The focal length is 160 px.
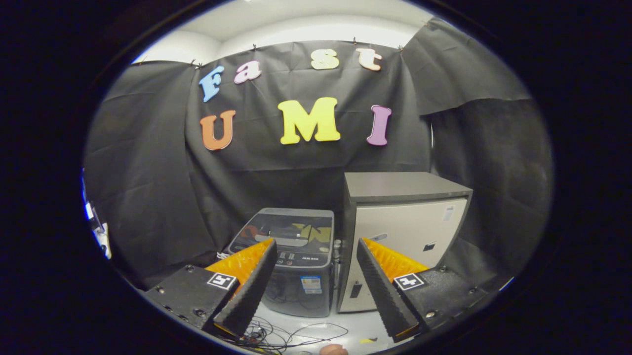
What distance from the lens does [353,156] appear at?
96.3cm

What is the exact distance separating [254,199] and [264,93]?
847mm

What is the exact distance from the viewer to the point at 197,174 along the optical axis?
3.159 ft

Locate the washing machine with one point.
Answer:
(291, 256)

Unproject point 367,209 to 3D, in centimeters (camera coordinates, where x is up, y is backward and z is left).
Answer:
(-8.1, -35.7, -11.0)

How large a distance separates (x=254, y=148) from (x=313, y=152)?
0.386m

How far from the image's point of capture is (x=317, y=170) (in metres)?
0.982

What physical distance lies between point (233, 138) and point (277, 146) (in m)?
0.332

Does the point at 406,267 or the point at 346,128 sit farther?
the point at 346,128

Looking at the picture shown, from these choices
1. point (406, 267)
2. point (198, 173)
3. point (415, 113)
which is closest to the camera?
point (406, 267)

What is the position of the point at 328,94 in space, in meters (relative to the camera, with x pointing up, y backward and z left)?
(0.605, -0.861, -0.047)

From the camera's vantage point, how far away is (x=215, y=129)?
2.978 feet

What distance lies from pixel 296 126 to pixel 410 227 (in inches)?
33.38

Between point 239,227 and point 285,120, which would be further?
point 239,227

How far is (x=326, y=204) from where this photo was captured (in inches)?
41.32

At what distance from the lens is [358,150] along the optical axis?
95.0 cm

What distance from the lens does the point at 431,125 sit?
798mm

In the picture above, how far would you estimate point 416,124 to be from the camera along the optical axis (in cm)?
83.9
